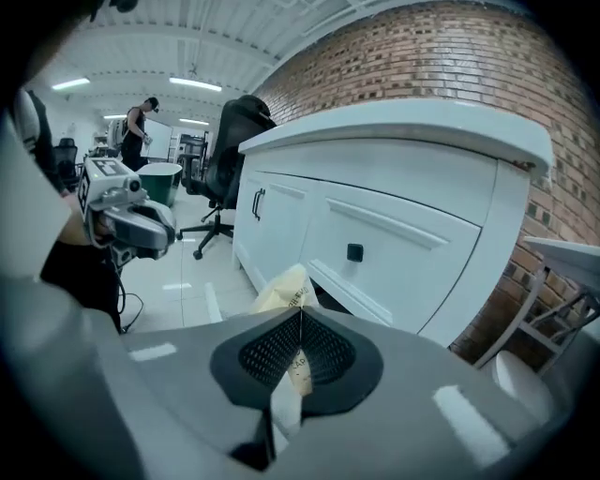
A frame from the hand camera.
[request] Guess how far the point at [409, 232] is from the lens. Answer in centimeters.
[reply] 16.8 cm
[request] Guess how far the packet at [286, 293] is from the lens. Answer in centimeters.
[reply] 12.5 cm
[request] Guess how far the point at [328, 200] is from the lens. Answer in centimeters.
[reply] 27.9 cm
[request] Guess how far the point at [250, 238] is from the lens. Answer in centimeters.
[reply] 63.3 cm
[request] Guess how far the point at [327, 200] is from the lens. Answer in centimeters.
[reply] 28.0 cm
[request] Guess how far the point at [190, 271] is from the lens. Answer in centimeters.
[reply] 77.5 cm
